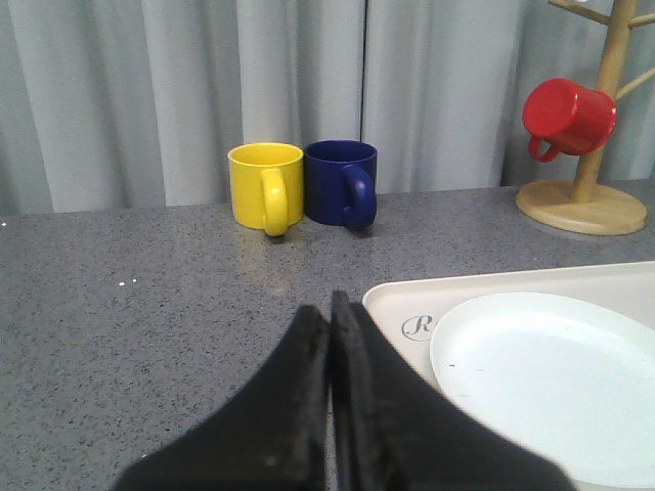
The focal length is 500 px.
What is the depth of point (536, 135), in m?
0.54
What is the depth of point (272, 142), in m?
0.64
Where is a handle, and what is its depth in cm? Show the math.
Position in the image: (276, 207)
Opposite edges: (273, 169), (276, 235)
Span in the image = √((276 - 273)² + (235 - 169)²) = 66 px
True span ≈ 7.3 cm
Depth = focal length · true span / span in the image = 500 · 7.3 / 66 = 55.3 cm
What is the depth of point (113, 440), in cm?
32.1
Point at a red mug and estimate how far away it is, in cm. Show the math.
Position in the image: (567, 115)
Opposite edges: (562, 77), (577, 155)
Span in the image = √((577 - 562)² + (155 - 77)²) = 79 px
True span ≈ 8.7 cm
Depth = focal length · true span / span in the image = 500 · 8.7 / 79 = 55.1 cm
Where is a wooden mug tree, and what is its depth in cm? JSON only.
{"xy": [580, 205], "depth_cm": 62.3}
